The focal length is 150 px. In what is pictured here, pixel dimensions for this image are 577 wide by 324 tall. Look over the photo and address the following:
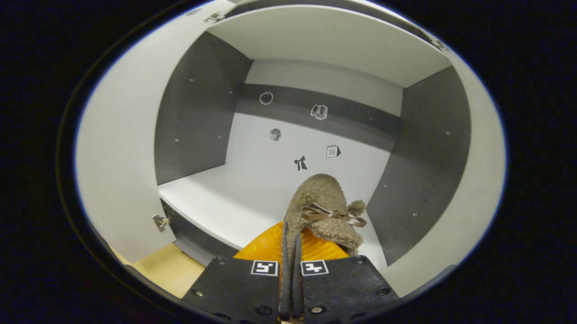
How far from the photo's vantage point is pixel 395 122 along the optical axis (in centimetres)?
30.5

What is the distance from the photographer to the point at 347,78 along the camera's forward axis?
1.034 feet

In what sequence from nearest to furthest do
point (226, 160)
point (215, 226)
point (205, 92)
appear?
point (215, 226) < point (205, 92) < point (226, 160)

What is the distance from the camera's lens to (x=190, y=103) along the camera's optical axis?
240mm

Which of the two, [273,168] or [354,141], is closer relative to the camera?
[354,141]

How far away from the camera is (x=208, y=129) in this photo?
13.53 inches

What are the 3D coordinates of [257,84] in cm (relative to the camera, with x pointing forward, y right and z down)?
(38.6, -10.3, -29.5)

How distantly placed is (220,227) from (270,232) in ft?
0.451

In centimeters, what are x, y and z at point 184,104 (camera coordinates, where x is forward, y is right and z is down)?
(22.4, -22.9, -15.1)

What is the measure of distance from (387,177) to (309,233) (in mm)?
314

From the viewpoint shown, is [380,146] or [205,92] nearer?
[205,92]

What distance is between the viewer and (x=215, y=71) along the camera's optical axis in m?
0.254

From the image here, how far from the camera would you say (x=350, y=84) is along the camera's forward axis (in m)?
0.319

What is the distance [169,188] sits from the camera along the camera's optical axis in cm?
23.7

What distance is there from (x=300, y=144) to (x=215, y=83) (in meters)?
0.308

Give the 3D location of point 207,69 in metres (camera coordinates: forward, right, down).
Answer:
(0.223, -0.194, -0.260)

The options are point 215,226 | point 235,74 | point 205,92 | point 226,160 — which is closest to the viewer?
point 215,226

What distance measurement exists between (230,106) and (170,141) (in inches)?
9.07

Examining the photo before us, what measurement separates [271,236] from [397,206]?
0.868ft

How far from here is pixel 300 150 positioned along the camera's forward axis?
1.322 feet

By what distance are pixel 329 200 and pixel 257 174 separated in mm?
345

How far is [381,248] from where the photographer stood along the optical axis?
0.201m

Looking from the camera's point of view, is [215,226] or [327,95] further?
[327,95]
